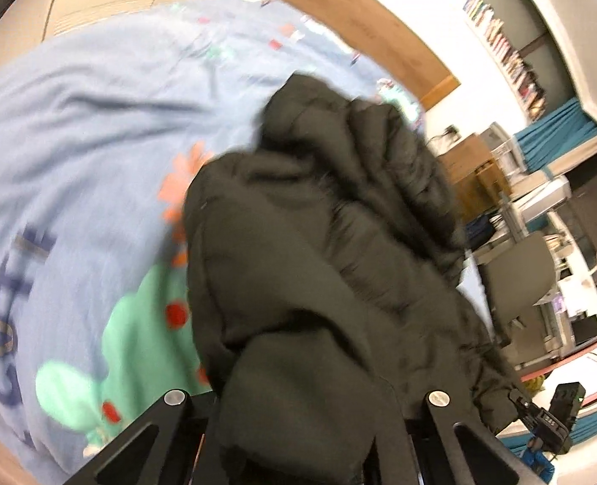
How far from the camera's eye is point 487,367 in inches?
12.54

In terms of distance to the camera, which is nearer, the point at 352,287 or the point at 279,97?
the point at 352,287

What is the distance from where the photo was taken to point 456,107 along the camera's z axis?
62.11 inches

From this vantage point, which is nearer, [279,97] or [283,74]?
[279,97]

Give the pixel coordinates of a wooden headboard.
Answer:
(364, 25)

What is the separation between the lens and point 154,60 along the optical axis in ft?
0.919

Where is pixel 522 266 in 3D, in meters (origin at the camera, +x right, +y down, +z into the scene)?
(1.197, 0.107, 1.005)

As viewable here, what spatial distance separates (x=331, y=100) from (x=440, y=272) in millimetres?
350

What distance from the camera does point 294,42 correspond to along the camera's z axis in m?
0.819

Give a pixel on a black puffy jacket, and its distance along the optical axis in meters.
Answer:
(326,241), 0.249 meters

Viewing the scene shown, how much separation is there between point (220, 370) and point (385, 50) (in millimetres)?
1954

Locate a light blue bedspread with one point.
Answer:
[81, 139]

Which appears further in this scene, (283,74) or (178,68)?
(283,74)

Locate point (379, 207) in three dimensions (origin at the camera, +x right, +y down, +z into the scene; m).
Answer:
(0.109, -0.048, 0.338)

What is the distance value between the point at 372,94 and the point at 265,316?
1271 millimetres

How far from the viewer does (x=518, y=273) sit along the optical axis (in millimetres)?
1019

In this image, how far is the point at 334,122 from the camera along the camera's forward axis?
340 mm

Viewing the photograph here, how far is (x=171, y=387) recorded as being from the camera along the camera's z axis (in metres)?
0.159

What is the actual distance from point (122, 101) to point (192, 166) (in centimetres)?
13.5

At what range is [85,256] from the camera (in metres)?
0.166
